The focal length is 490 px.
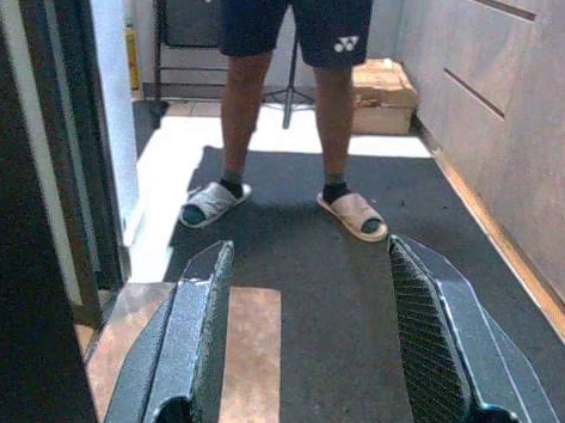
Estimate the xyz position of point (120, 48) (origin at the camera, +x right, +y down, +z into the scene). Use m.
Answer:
(-0.352, -0.352, 1.023)

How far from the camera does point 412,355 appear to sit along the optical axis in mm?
92

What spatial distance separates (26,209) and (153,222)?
1.16 meters

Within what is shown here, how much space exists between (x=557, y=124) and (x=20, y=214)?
1.16 metres

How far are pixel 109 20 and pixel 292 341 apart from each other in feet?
2.43

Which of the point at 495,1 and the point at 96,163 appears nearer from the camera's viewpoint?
the point at 96,163

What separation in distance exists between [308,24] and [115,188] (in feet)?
1.89

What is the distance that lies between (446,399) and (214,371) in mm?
37

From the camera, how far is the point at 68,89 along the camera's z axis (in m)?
0.86

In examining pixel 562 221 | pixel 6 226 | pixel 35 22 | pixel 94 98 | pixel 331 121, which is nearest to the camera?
pixel 6 226

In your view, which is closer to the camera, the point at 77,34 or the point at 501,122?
the point at 77,34

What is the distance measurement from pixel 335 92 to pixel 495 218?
549 millimetres

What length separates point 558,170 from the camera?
1087mm

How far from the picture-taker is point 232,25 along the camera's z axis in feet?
3.68

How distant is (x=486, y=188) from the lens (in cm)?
139.1

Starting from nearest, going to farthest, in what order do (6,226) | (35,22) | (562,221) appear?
(6,226) < (35,22) < (562,221)

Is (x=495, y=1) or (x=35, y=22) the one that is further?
(x=495, y=1)

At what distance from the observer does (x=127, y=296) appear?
107.6 centimetres

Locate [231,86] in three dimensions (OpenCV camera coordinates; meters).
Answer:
(-0.132, -0.317, 1.228)

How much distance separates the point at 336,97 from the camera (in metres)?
1.25

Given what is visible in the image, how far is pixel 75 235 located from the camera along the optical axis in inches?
35.13

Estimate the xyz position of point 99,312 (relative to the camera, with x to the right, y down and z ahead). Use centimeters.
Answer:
(-37.6, 20.8, 98.6)

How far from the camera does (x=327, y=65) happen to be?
46.10 inches
